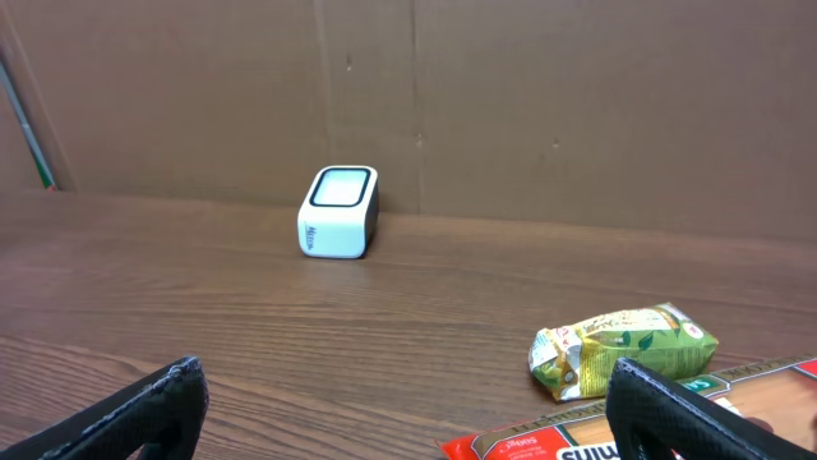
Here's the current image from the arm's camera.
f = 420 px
(1) Give the sideways direction in the photo in which the green printed package must be moved to align with the gripper. Answer in JSON.
Solution: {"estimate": "left"}
(2) On screen, must the green printed package move down or up to reach the white barcode scanner? Answer in JSON.
Solution: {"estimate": "up"}
(3) For the gripper to distance itself from the white barcode scanner, does it need to move left or right? Answer in JSON.
Solution: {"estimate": "right"}
(4) Which is true of the green printed package compared with the white barcode scanner: it is farther from the camera, or it is closer to the camera? Answer in JSON.
Solution: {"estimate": "closer"}
